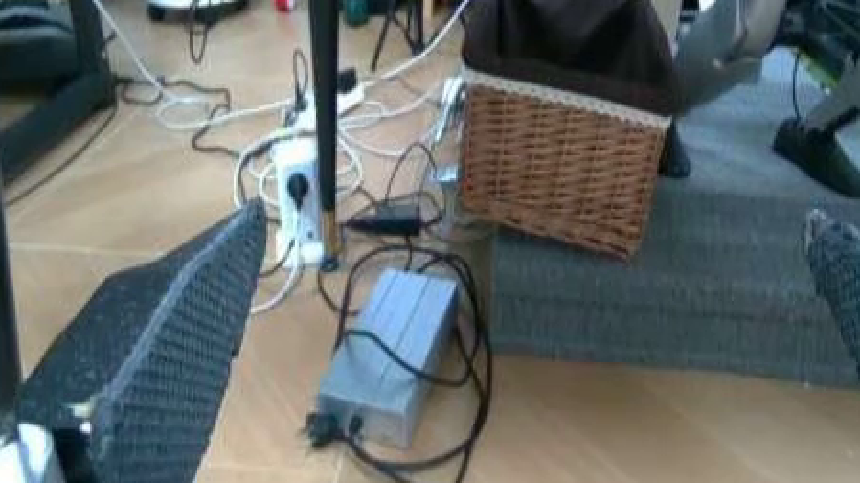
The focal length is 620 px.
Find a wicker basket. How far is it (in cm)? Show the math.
Location: (560, 165)
Endpoints: (463, 141), (651, 188)
Size in the image = √((651 − 463)² + (188 − 141)²) = 194 px
Physical size ≈ 28.7 cm
Distance = focal length × physical size / size in the image = 620 × 28.7 / 194 = 91.7 cm
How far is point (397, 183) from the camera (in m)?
1.406
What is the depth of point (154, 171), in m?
1.443
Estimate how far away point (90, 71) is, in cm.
166.3
